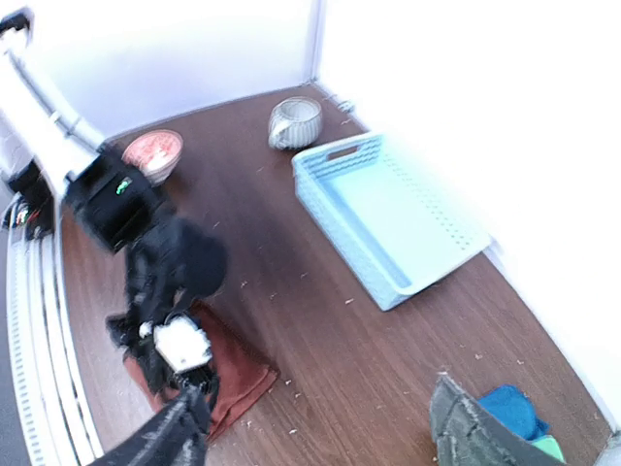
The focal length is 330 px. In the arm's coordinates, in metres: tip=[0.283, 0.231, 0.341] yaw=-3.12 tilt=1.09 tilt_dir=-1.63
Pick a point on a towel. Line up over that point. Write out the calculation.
Towel: at (246, 374)
Spot straight below the gripper: (285, 440)
Offset right in the image: about -0.053 m
Offset up in the image: about 0.087 m
Image right, in the arm's axes = (cos(yaw), sin(yaw)) = (cos(-3.12), sin(-3.12)) = (-1.000, -0.022)
Image up, in the arm's axes = (-sin(yaw), cos(yaw)) = (0.022, -1.000)
Move = offset right * image right + offset up * image up = -0.053 * (-1.000, -0.022) + 0.087 * (0.022, -1.000) = (0.055, -0.086) m
Goal = tip + move = (0.283, 0.231) + (0.055, -0.086) = (0.338, 0.145) m
Length of the move = sqrt(0.055^2 + (-0.086)^2) = 0.102 m
Lined up before moving (within 0.02 m)? 0.102 >= 0.02, so no
